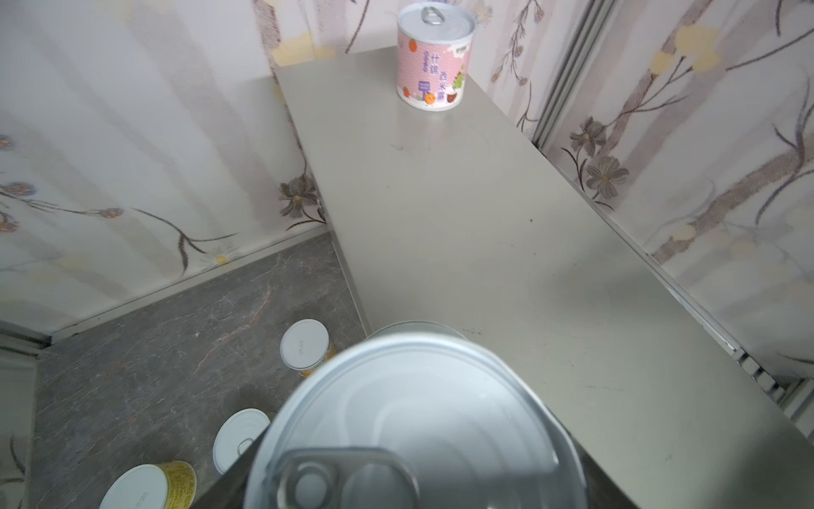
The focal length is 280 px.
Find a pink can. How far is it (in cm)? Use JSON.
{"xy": [433, 62], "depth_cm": 26.0}
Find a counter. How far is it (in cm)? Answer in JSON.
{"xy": [475, 229], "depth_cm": 22.7}
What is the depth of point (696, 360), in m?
0.186
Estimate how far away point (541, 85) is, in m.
0.727
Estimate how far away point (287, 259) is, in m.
0.596
